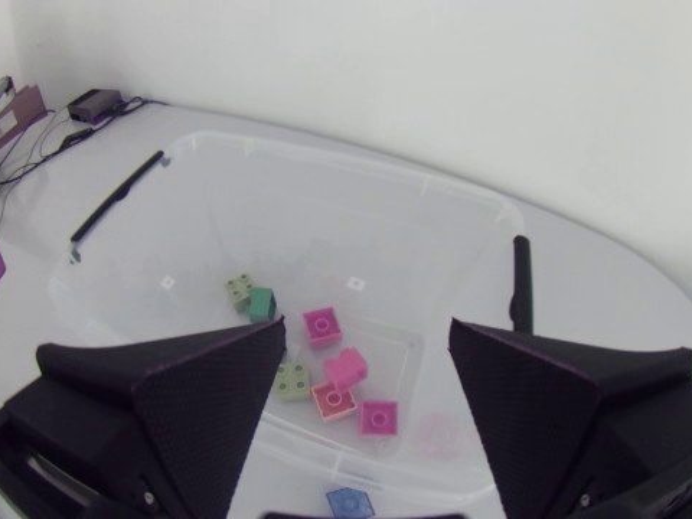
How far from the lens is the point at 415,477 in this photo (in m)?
0.101

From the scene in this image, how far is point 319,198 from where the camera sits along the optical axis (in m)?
0.253

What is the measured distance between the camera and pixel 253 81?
559 mm

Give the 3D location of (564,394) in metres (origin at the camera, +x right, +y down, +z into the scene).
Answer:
(0.042, 0.027, 0.049)

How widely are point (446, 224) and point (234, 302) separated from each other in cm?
23.0

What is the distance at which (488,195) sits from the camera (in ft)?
0.677

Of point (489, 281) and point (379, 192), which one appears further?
point (379, 192)

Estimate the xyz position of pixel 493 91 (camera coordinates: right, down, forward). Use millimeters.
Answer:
(207, -238, 388)

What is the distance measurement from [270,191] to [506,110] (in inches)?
14.16

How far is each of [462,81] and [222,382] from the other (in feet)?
1.560

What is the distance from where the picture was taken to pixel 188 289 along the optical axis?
303mm

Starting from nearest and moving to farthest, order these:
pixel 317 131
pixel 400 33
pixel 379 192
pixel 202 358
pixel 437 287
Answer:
pixel 202 358, pixel 379 192, pixel 437 287, pixel 400 33, pixel 317 131

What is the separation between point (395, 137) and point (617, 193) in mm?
392

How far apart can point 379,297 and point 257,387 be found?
0.234 m

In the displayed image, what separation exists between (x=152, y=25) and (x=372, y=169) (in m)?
0.764

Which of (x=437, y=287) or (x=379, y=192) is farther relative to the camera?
(x=437, y=287)

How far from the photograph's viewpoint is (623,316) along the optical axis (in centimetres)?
33.4

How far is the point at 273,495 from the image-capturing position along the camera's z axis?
0.744 ft

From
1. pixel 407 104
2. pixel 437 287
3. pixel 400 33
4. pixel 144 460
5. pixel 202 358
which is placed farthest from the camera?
pixel 407 104

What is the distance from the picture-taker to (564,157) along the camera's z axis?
0.401 meters

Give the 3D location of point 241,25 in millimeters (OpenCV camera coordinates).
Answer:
(-203, -426, 470)

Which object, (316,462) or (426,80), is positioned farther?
(426,80)

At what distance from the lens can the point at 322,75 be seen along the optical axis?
49.3 centimetres
